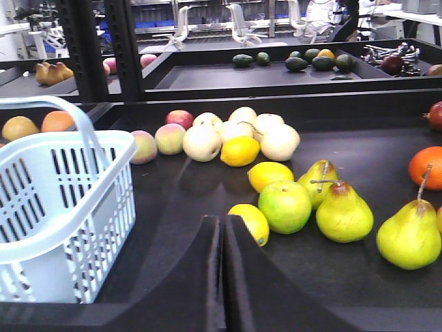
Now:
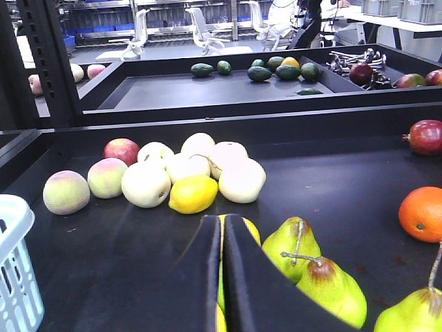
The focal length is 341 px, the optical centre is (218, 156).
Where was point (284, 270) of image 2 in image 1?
[312, 197]
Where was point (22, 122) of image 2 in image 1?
[96, 97]
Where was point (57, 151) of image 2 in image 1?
[126, 120]
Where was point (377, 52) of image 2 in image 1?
[411, 47]
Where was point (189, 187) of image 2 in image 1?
[237, 144]
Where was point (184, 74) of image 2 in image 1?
[226, 64]
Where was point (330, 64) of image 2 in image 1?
[364, 57]
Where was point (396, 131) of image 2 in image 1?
[419, 113]
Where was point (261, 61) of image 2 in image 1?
[298, 53]
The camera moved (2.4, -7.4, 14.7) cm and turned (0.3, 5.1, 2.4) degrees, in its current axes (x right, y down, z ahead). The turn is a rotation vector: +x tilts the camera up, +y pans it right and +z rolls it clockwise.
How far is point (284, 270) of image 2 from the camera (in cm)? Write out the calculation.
Match in image 1: (312, 197)
Lens distortion: small
Without the rotation = (312, 197) rotated by (-0.3, -5.1, -2.4) degrees = (282, 195)
Shift in y = 195 - 270 = -75 px
Pixels from centre = 195 - 156 = 39 px
Depth = (focal length * move down - pixels from centre * move ahead) / shift = (341 * (-7.4) - 39 * 14.7) / (-75) = (-2523.4 - 573.3) / (-75) = -3096.7 / (-75) = 41.3 cm
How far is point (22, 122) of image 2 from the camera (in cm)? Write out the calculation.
Match in image 1: (96, 97)
Lens distortion: small
Without the rotation = (96, 97) rotated by (-0.3, -5.1, -2.4) degrees = (58, 103)
Shift in x = 58 - 22 = 36 px
Pixels from centre = 58 - 218 = -160 px
Depth = (focal length * move right - pixels from centre * move ahead) / shift = (341 * 2.4 - (-160) * 14.7) / 36 = (818.4 - (-2352)) / 36 = 3170.4 / 36 = 88.1 cm
